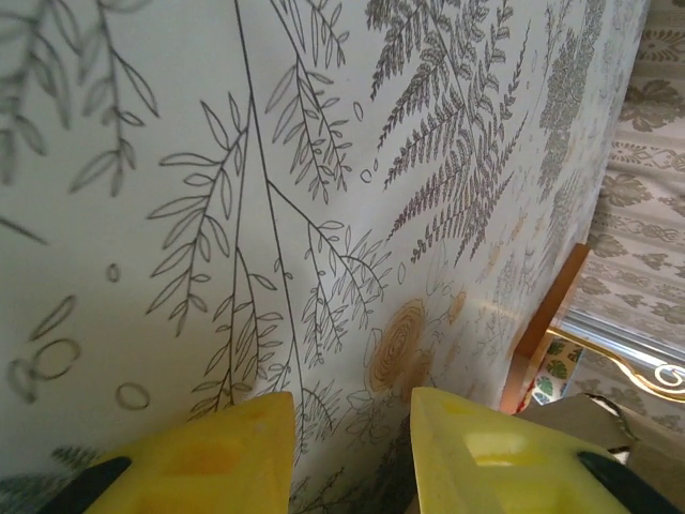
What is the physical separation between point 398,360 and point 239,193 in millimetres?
115

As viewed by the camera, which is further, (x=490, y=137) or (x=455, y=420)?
(x=490, y=137)

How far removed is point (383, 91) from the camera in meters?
0.097

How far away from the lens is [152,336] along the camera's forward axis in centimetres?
7.0

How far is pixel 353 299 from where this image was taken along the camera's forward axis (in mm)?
121

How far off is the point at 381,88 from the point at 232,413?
0.077 metres

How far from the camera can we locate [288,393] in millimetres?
89

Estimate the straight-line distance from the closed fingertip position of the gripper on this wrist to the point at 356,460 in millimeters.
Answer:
91

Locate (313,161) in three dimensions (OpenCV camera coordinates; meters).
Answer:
(-0.007, -0.020, 0.086)

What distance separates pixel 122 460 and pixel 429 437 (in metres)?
0.050

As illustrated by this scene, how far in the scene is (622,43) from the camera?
31.3cm

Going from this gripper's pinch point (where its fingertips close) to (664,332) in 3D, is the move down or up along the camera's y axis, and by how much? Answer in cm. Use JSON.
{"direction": "down", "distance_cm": 10.5}

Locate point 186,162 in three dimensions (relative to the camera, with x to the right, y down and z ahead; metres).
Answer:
(-0.024, -0.015, 0.064)

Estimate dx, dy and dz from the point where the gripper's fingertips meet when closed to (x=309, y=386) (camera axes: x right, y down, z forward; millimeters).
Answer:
(-12, 2, 24)

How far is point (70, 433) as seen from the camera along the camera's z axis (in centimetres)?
6.4

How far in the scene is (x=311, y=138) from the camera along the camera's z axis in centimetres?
8.4

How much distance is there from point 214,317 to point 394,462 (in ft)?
0.568

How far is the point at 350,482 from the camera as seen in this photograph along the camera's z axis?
174mm

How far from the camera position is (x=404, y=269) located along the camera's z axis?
14.1cm

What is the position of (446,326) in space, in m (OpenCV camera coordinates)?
(0.049, 0.033, 0.204)

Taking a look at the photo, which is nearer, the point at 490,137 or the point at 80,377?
the point at 80,377

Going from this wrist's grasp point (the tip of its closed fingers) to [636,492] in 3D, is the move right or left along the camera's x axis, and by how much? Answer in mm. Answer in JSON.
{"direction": "right", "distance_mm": 36}

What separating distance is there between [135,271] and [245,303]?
0.026 m

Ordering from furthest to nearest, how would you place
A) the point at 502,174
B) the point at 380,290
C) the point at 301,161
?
the point at 502,174 > the point at 380,290 > the point at 301,161

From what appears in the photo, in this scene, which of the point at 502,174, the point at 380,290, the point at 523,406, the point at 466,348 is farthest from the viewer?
the point at 523,406

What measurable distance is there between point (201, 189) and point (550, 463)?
0.068m

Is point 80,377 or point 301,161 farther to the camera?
point 301,161
